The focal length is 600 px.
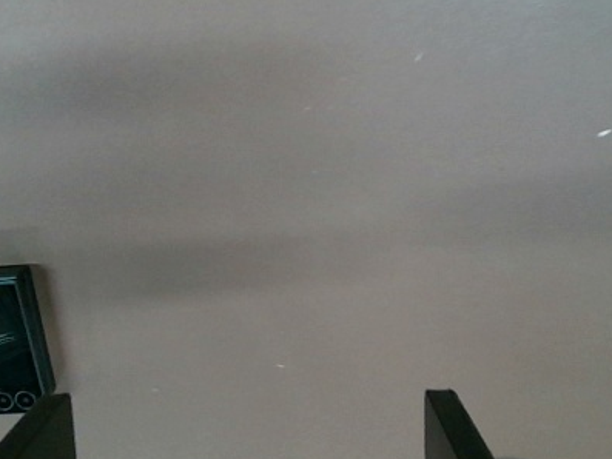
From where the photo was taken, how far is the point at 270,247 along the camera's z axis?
31.1cm

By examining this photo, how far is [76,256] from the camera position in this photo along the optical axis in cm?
31.4

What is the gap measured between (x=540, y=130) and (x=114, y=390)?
26.8cm

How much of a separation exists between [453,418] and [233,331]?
207 millimetres

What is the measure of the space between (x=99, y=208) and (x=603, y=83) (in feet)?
0.838

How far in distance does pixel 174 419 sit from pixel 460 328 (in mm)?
170

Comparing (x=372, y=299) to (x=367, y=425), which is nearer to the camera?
(x=372, y=299)

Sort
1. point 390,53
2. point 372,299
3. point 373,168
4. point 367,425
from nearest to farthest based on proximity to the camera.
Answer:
point 390,53 < point 373,168 < point 372,299 < point 367,425

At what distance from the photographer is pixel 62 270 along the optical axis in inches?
12.48

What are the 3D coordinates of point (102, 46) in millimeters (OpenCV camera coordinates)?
(-97, -87, 275)

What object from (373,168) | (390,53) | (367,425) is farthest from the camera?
(367,425)

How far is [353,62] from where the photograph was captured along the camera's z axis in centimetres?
27.8

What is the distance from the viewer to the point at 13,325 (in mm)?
312

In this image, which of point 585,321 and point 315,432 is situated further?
point 315,432

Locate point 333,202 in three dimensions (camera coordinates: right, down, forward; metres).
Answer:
(0.014, -0.014, 0.303)

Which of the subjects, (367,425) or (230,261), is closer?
(230,261)

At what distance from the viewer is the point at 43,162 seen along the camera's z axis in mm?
295

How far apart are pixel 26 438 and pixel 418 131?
0.219 m

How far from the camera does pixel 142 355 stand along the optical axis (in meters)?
0.335

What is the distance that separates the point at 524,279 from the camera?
0.317m

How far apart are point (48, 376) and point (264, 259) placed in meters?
0.138

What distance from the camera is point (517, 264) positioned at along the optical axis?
0.314 meters

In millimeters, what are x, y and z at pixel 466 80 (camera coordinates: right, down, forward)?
(76, -71, 281)
